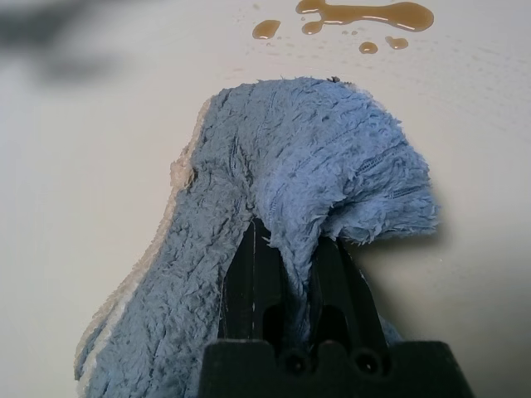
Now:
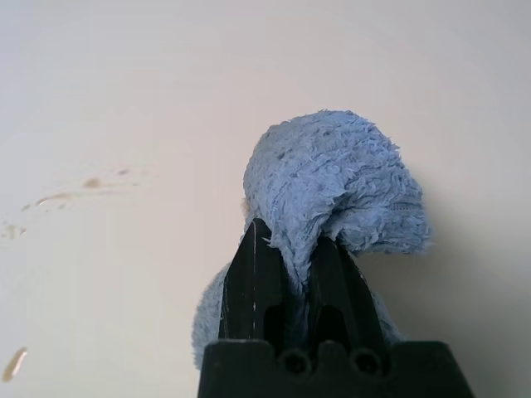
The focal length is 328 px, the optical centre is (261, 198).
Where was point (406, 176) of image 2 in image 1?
moved
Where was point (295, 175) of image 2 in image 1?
moved
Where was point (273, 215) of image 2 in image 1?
moved
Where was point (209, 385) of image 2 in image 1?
on the gripper
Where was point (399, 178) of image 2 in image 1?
moved
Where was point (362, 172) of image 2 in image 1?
moved
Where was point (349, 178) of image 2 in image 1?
moved
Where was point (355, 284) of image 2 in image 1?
on the gripper
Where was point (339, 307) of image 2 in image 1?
on the gripper
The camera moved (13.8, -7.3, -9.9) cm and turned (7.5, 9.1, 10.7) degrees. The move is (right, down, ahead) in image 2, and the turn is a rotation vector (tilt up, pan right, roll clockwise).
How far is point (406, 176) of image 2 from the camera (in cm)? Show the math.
Match in image 1: it moved, so can't triangulate
Estimated depth ≈ 10.4 cm
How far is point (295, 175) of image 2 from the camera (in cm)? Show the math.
Match in image 1: it moved, so can't triangulate
Estimated depth ≈ 10.2 cm
